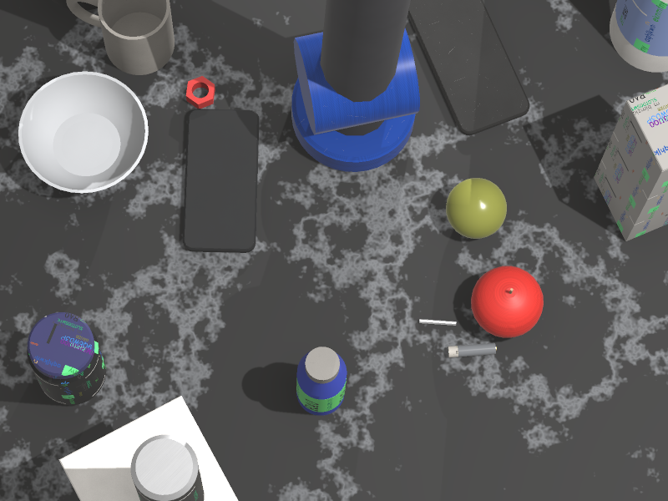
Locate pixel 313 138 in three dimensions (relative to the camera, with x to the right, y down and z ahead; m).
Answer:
(-0.019, -0.105, 1.961)

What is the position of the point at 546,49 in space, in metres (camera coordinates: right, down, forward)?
(0.206, -0.195, 2.031)

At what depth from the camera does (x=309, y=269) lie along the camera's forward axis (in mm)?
1960

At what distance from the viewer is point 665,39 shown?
1950mm

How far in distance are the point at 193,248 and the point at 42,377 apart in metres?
0.21

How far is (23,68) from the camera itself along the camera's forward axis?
2013 mm

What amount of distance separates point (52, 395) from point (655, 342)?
1.831ft

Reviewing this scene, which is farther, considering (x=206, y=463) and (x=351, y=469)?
(x=351, y=469)

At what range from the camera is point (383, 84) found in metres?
1.85

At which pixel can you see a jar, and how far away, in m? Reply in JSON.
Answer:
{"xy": [66, 358], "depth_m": 1.817}

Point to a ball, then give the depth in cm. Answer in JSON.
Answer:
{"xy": [476, 208], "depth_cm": 192.3}

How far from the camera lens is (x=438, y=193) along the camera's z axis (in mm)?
1985

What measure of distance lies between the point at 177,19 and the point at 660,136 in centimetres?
51.0

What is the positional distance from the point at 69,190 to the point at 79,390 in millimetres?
194

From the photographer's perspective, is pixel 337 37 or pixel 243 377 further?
pixel 243 377

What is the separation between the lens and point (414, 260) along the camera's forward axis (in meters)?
1.97

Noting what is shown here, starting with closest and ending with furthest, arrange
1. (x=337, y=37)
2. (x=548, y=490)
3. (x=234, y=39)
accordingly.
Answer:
(x=337, y=37) → (x=548, y=490) → (x=234, y=39)

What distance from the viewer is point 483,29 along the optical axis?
2026 mm

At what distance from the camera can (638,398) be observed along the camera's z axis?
1.93m
